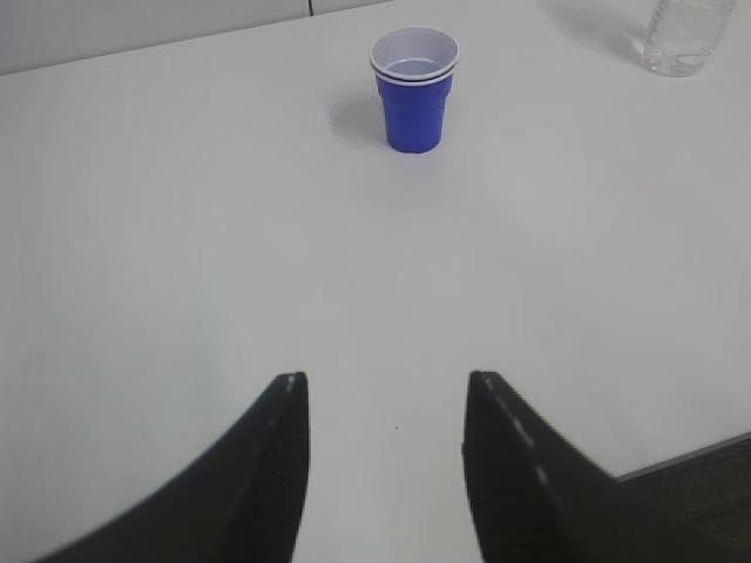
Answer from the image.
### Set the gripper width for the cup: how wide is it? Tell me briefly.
Close to 0.059 meters.

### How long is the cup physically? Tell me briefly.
That's around 0.102 meters.

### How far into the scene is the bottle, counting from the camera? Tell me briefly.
0.539 meters or so.

